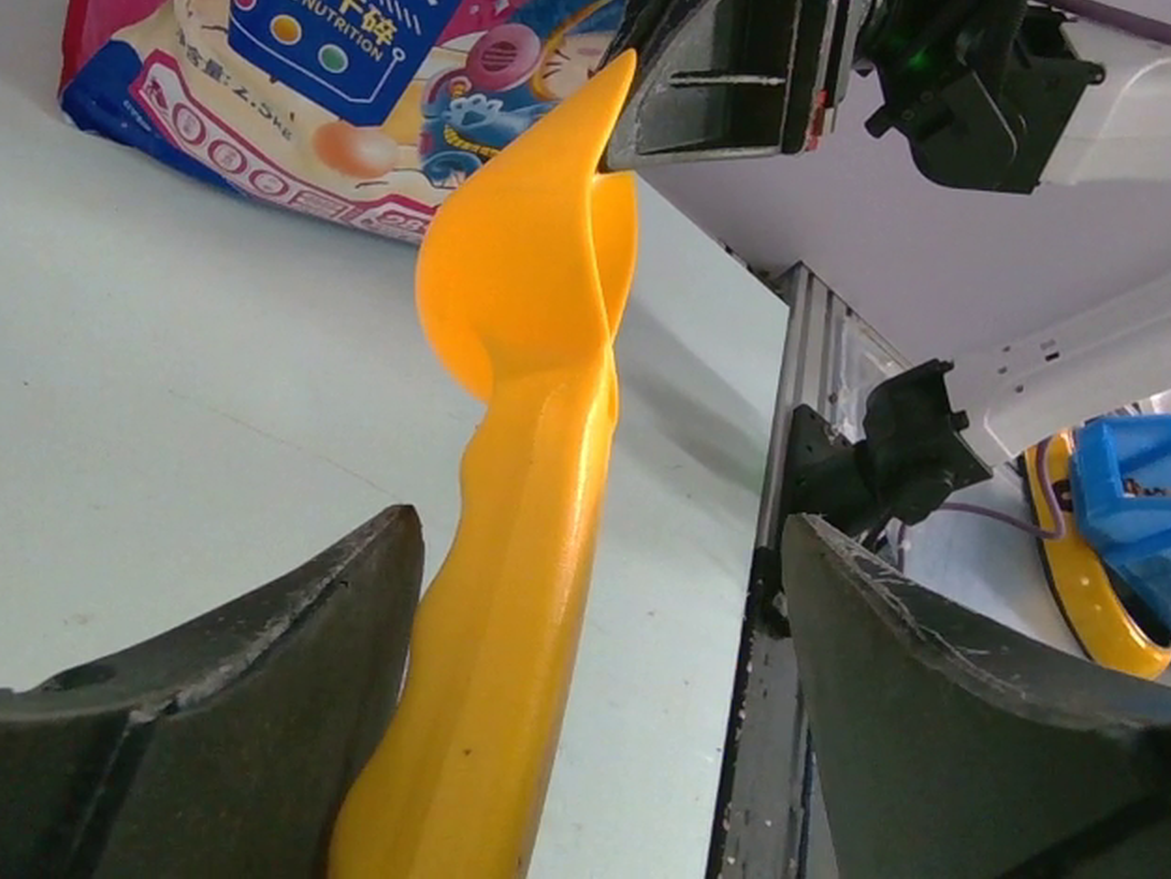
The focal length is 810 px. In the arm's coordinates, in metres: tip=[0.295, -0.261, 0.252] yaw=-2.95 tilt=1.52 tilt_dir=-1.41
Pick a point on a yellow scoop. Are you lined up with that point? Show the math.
Yellow scoop: at (528, 251)
Going straight down, the gripper lands at: (240, 781)
Gap right in the picture ≈ -0.026 m (as if seen from straight overhead; perspective puts the point's pixel right of the landing spot)
Gap up in the picture ≈ 0.047 m
Picture right, in the arm's axes = (cos(yaw), sin(yaw)) = (cos(-2.95), sin(-2.95)) = (-0.982, -0.190)
Picture up, in the arm's axes = (-sin(yaw), cos(yaw)) = (0.190, -0.982)
Move = gap right × picture right + gap up × picture up = -0.026 × (-0.982, -0.190) + 0.047 × (0.190, -0.982) = (0.034, -0.041) m
Target = tip + move = (0.295, -0.261) + (0.034, -0.041) = (0.329, -0.302) m
Length of the move = √(0.034² + (-0.041)²) = 0.053 m
Lined up (within 0.02 m)? 0.053 ≥ 0.02, so no
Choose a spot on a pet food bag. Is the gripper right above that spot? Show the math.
Pet food bag: at (324, 94)
Going straight down, the gripper lands at: (240, 781)
Gap right in the picture ≈ -0.063 m (as if seen from straight overhead; perspective puts the point's pixel right of the landing spot)
Gap up in the picture ≈ 0.249 m
Picture right, in the arm's axes = (cos(yaw), sin(yaw)) = (cos(-2.95), sin(-2.95)) = (-0.982, -0.190)
Picture up, in the arm's axes = (-sin(yaw), cos(yaw)) = (0.190, -0.982)
Move = gap right × picture right + gap up × picture up = -0.063 × (-0.982, -0.190) + 0.249 × (0.190, -0.982) = (0.109, -0.233) m
Target = tip + move = (0.295, -0.261) + (0.109, -0.233) = (0.404, -0.494) m
Length of the move = √(0.109² + (-0.233)²) = 0.257 m
Lined up (within 0.02 m)? 0.257 ≥ 0.02, so no
